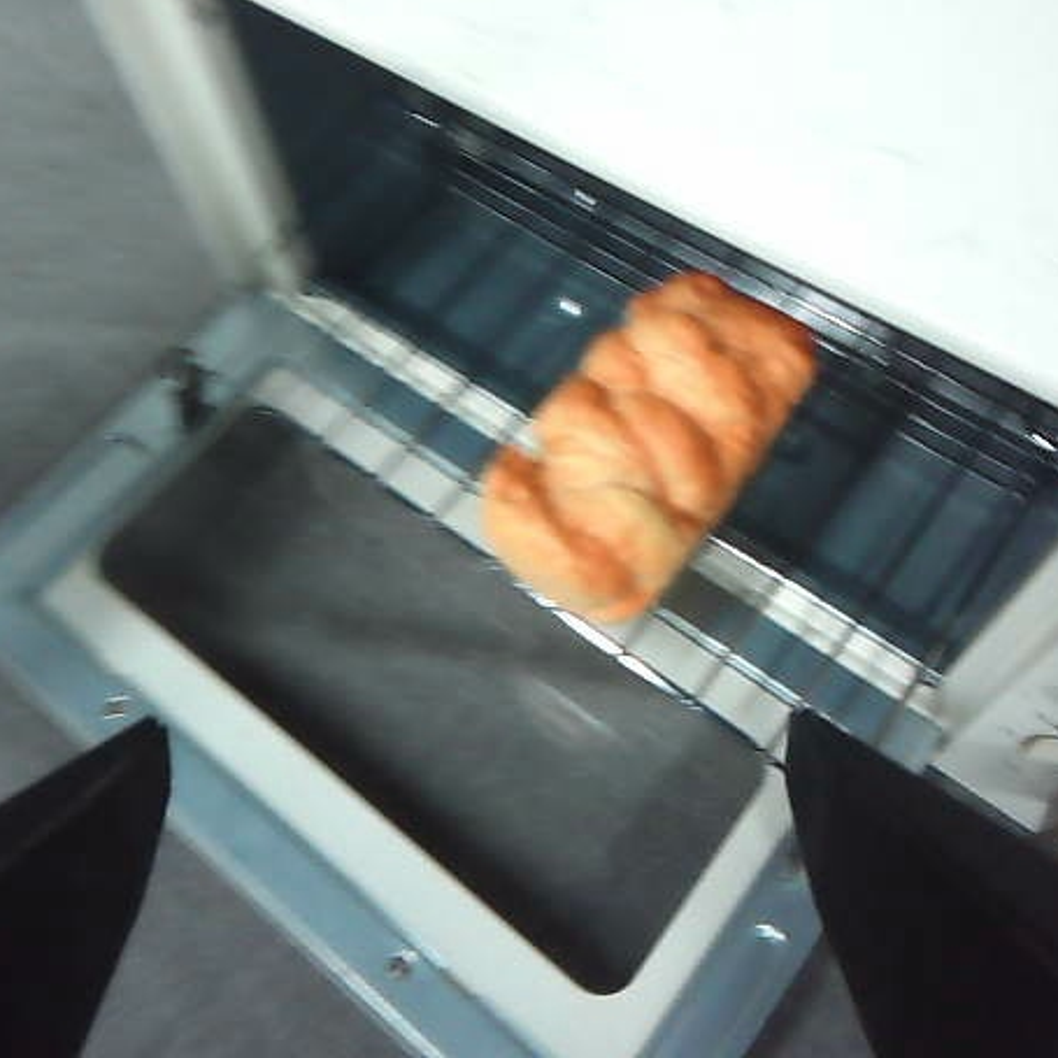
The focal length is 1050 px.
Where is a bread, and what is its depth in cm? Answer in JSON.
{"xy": [677, 401], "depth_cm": 27.4}
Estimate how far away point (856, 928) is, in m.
0.10
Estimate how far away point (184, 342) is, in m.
0.45
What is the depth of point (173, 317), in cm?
45.7
